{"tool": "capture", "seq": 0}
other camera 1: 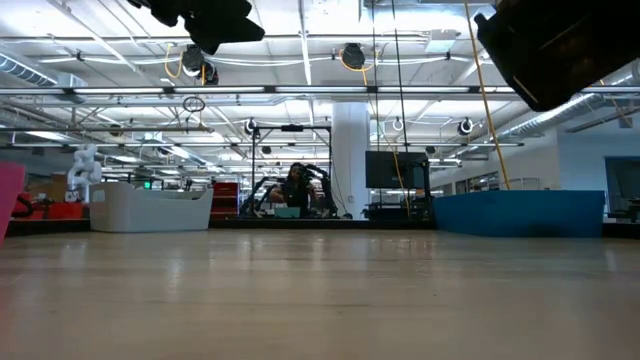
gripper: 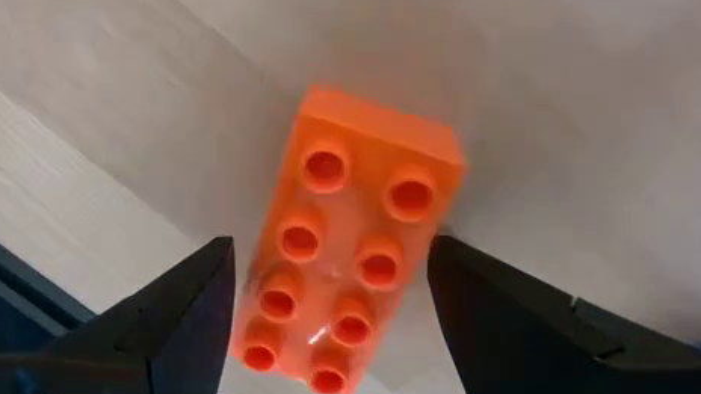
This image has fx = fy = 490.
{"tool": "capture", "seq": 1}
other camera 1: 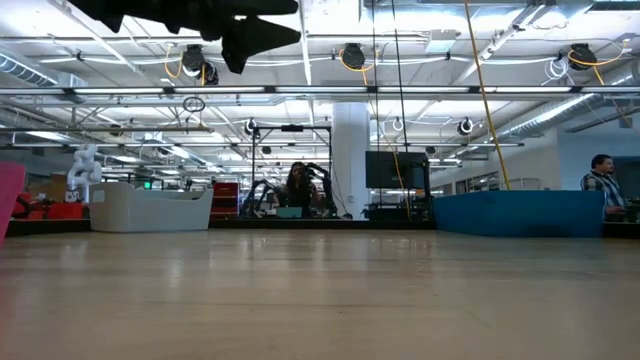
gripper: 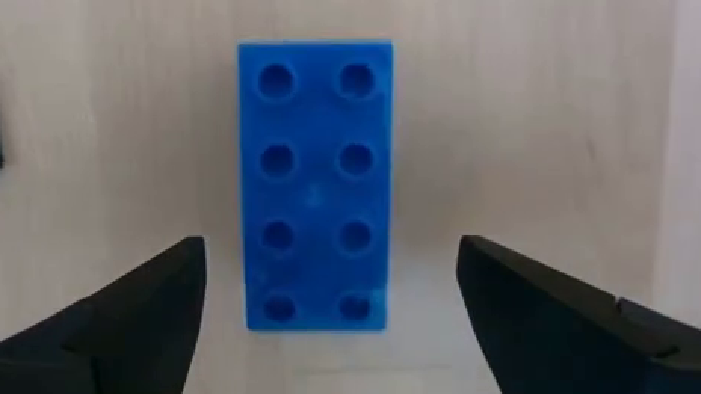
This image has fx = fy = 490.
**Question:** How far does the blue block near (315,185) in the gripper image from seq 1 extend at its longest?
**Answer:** roughly 63mm

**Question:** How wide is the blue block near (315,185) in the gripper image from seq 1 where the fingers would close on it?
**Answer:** roughly 32mm

